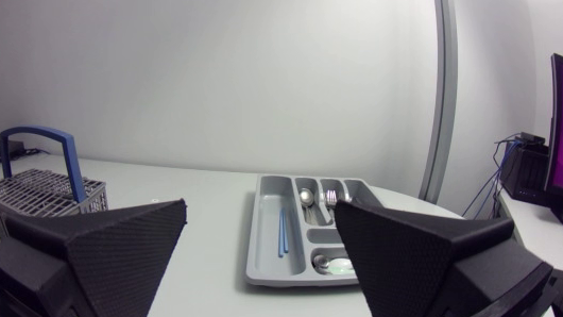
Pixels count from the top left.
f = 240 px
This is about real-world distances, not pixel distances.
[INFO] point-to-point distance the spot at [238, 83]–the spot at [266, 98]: 10cm
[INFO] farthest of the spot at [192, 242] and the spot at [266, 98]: The spot at [266, 98]
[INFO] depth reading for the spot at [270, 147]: 81cm
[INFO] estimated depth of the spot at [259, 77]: 74cm
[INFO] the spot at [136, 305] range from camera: 6cm
